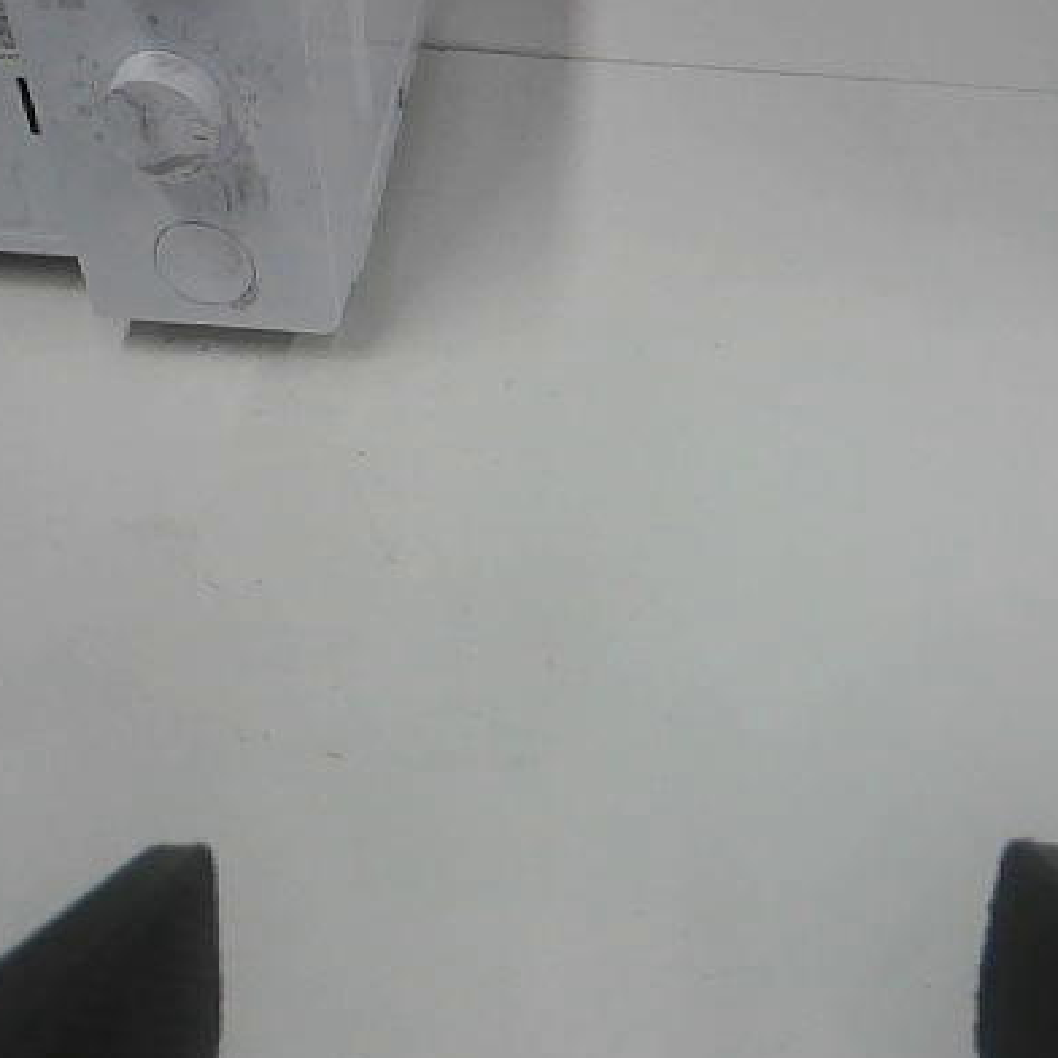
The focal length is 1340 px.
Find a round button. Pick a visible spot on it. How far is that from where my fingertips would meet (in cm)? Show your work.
Where the fingertips would meet: pixel (609, 940), depth ≈ 12.0 cm
Round button: pixel (203, 263), depth ≈ 49.1 cm
Ahead = object depth - fingertip depth = 49.1 - 12.0 = 37.1 cm
Right of the fingertips ≈ -14.6 cm
Down from the fingertips ≈ -15.0 cm
Total distance = √(ahead² + right² + down²) = √(37.1² + (-14.6)² + (-15.0)²) = 42.6 cm
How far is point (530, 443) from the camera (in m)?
0.505
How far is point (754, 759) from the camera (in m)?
0.421
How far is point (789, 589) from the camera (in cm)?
46.7
